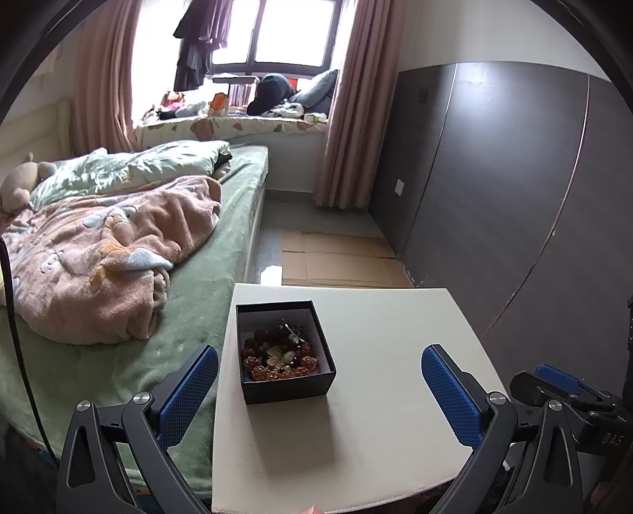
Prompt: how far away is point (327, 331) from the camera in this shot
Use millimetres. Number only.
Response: 363

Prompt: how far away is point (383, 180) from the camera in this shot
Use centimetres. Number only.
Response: 159.4

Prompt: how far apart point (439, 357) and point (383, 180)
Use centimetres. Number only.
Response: 170.7

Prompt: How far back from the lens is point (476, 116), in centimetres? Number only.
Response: 66.8

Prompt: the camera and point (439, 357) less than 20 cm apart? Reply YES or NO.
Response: YES

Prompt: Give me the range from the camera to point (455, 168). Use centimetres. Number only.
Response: 86.1

